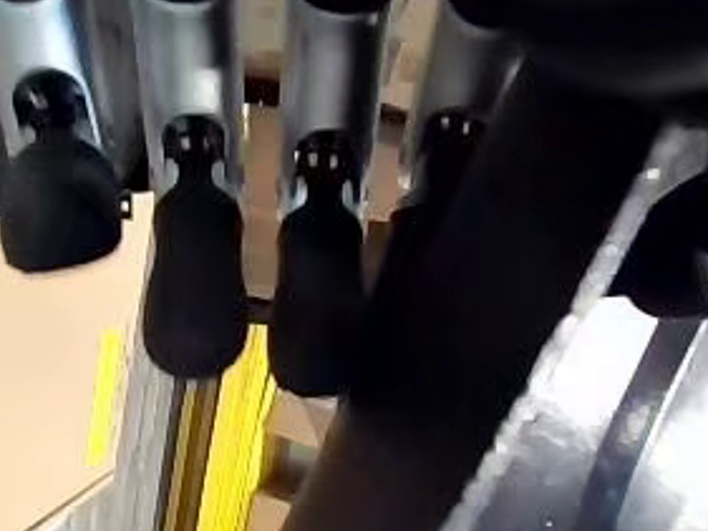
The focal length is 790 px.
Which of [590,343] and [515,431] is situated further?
[590,343]

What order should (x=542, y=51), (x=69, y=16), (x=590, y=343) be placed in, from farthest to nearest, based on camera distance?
(x=590, y=343)
(x=69, y=16)
(x=542, y=51)

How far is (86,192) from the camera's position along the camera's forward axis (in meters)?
0.104

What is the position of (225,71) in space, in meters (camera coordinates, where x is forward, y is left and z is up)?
(0.116, 0.019, 0.027)

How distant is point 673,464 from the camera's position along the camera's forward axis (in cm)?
19.3

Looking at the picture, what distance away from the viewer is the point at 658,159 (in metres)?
0.077

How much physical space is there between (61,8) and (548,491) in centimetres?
14.2

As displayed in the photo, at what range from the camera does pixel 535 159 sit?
8.9 cm

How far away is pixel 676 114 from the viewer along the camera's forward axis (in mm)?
72

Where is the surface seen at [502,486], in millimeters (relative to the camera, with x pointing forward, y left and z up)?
(177, -33, -50)

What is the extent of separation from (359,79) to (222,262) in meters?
0.031

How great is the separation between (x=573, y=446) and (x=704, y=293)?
0.101m

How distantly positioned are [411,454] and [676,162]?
39mm

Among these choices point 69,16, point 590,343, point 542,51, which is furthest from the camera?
point 590,343

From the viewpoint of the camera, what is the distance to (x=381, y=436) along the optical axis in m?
0.097

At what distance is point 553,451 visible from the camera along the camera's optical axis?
0.181 meters

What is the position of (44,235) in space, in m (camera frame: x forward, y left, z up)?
(0.102, 0.041, 0.004)

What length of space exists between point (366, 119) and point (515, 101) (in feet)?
0.093

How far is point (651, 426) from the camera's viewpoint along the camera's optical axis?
0.622 feet

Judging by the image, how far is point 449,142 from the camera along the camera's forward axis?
4.41 inches
